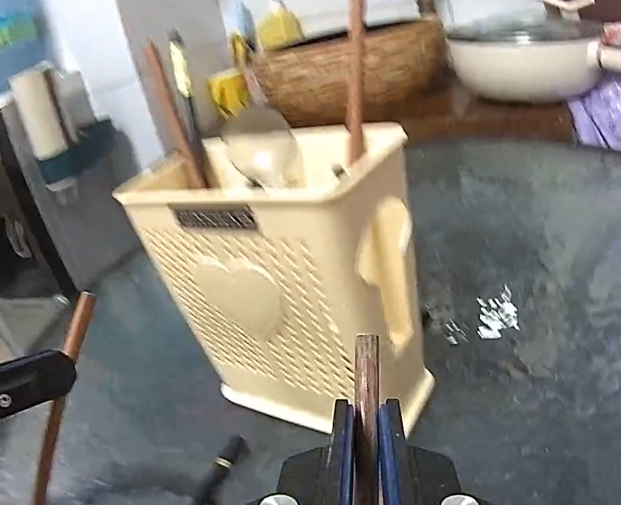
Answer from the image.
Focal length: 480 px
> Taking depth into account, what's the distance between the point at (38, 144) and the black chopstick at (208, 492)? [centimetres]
80cm
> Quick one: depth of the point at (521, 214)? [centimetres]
43cm from the camera.
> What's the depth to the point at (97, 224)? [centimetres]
Maybe 101cm.
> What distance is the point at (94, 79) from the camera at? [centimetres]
It's 95cm away.
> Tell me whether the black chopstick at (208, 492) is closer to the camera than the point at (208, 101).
Yes.
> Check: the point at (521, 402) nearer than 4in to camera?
No.
